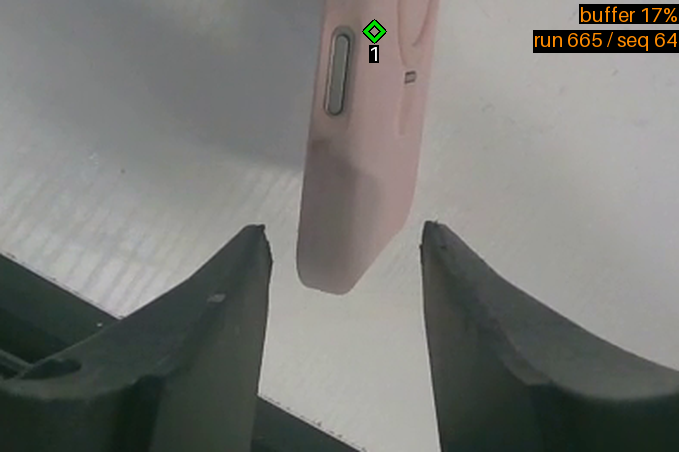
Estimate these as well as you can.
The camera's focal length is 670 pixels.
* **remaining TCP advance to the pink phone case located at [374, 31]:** 3.1 centimetres.
